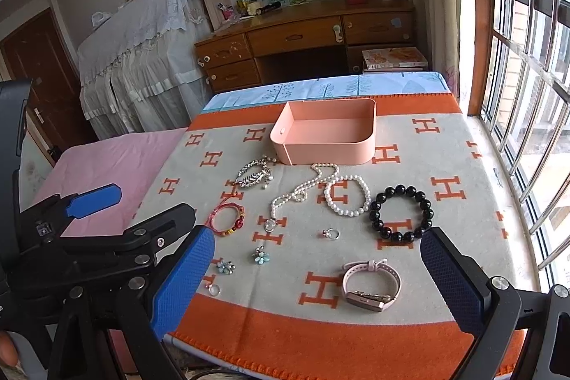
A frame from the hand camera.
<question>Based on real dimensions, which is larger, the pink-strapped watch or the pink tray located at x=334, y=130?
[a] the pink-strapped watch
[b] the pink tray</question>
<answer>b</answer>
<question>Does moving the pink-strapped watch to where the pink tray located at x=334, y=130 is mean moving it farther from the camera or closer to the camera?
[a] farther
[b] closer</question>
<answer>a</answer>
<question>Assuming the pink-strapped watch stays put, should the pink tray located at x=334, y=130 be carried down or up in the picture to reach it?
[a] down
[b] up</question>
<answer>a</answer>
